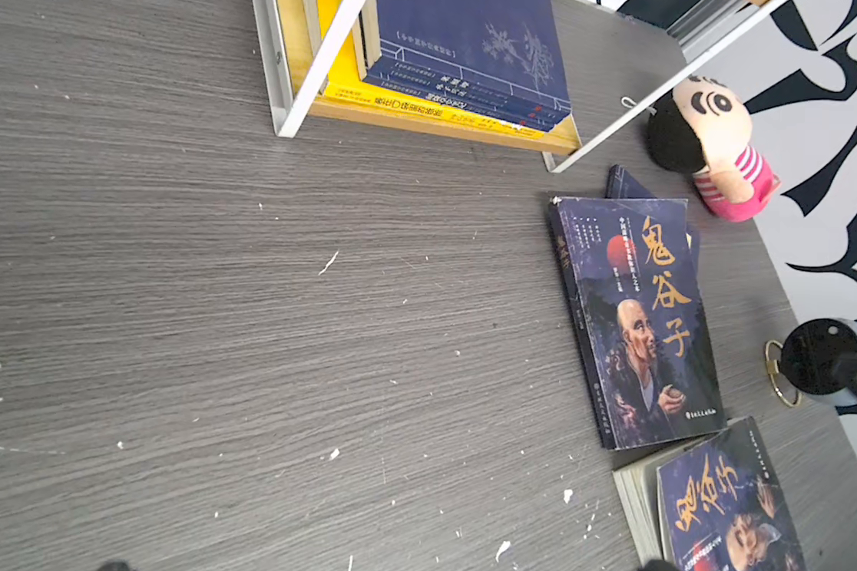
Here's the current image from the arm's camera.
Operator: If the image were mirrored left-to-right, which side would the navy book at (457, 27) be on relative to the pink-striped plush doll, right or left?
1: left 2: right
Robot: 2
Operator: Taking horizontal pixel position as a number rising toward the right, does the pink-striped plush doll score higher than the navy book?
1: no 2: yes
Robot: 2
